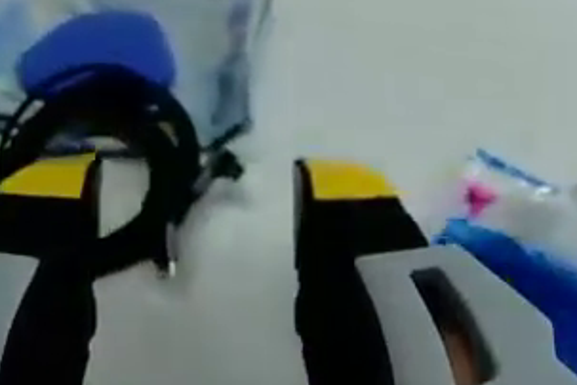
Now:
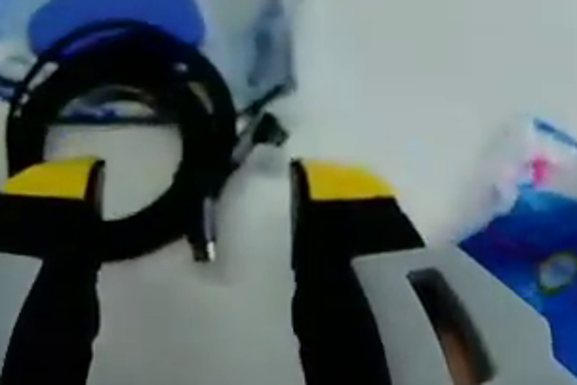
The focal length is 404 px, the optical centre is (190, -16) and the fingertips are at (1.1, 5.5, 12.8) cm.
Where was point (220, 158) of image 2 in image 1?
[183, 188]
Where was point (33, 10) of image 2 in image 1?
[23, 50]
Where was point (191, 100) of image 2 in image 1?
[159, 135]
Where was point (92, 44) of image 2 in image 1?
[74, 85]
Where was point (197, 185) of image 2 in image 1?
[162, 211]
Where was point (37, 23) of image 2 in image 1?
[26, 63]
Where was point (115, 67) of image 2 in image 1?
[93, 106]
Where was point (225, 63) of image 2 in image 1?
[192, 103]
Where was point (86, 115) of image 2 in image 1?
[68, 147]
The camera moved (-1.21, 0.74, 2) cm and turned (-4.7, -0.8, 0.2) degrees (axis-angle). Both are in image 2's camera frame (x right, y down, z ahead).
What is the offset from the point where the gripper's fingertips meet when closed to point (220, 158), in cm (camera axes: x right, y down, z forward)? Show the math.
Same point in image 1: (183, 188)
Lens distortion: too large to triangulate
Depth ≈ 13.9 cm
Right of the camera ≈ 1.1 cm
Down from the camera ≈ 6.4 cm
Offset = (right, down, depth) - fingertips = (1.1, 6.4, 13.9) - (1.1, 5.5, 12.8) = (0.0, 0.9, 1.1) cm
Between the fingers? maybe
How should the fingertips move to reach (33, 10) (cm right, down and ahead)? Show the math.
Same point in image 1: (23, 50)
Lens distortion: too large to triangulate
Depth ≈ 25.0 cm
Right of the camera ≈ -10.3 cm
Down from the camera ≈ 1.7 cm
Offset = (right, down, depth) - fingertips = (-10.3, 1.7, 25.0) - (1.1, 5.5, 12.8) = (-11.4, -3.8, 12.2) cm
Between the fingers? no
